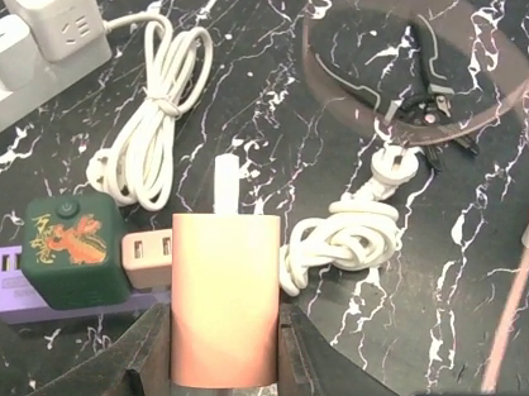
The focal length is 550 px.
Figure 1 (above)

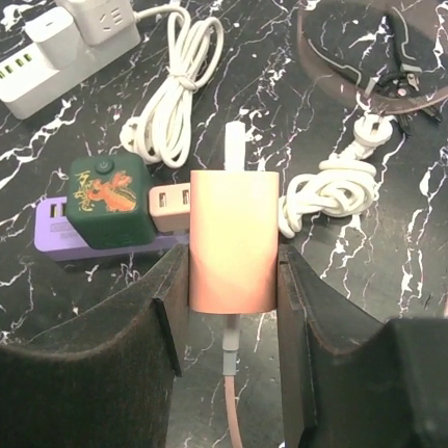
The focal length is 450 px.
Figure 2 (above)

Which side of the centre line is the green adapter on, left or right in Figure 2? left
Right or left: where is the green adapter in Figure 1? left
